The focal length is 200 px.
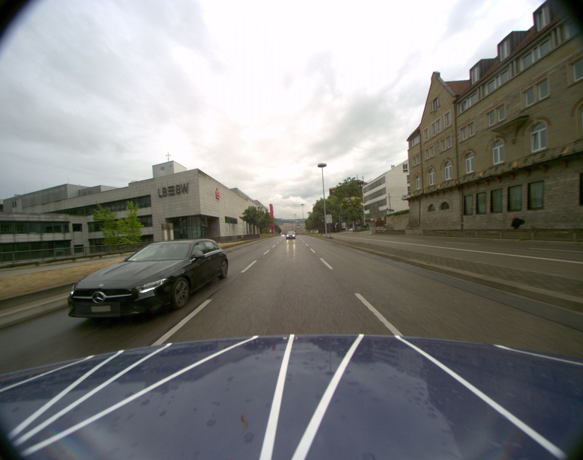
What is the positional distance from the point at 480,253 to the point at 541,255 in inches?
83.6

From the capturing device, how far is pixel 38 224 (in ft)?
125

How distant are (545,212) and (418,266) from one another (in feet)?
60.4

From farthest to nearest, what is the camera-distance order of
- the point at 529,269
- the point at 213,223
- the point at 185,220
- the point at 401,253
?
1. the point at 213,223
2. the point at 185,220
3. the point at 401,253
4. the point at 529,269

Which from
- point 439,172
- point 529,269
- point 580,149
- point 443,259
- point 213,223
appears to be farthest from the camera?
point 213,223

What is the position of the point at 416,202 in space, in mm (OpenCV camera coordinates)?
(20529, -5015, 33961)

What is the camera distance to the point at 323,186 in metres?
33.0

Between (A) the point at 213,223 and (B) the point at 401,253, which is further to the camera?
(A) the point at 213,223

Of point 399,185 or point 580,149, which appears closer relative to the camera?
point 580,149

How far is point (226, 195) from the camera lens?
46920 millimetres

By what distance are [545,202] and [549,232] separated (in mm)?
5494

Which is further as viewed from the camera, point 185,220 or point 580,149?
point 185,220

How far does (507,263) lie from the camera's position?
7.90m

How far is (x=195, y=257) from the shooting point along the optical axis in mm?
5503

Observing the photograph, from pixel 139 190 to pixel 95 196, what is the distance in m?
14.1

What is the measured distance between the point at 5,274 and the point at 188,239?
2553 centimetres

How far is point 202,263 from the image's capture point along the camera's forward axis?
5032 millimetres

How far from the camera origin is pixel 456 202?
83.6 ft

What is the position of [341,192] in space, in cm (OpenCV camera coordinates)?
(1566, -1279, 6596)

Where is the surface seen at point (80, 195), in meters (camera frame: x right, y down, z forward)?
(-46.86, -8.07, 45.32)

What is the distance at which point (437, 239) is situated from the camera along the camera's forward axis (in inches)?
880

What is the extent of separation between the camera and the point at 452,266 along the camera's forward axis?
23.1 ft

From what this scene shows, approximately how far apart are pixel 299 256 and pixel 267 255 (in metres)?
2.38
